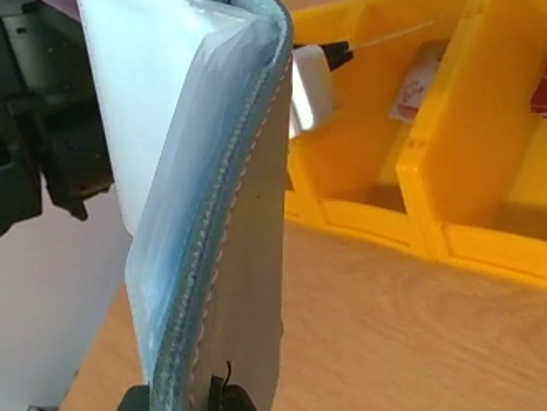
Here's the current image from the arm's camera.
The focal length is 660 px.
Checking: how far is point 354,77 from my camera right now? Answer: 507 millimetres.
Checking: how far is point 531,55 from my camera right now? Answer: 422 millimetres.
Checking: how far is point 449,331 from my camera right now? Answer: 424 millimetres.
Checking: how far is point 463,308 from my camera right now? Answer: 424 millimetres.
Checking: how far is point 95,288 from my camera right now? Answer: 889 millimetres.
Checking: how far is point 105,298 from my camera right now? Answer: 899 millimetres.
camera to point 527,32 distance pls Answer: 418 millimetres.
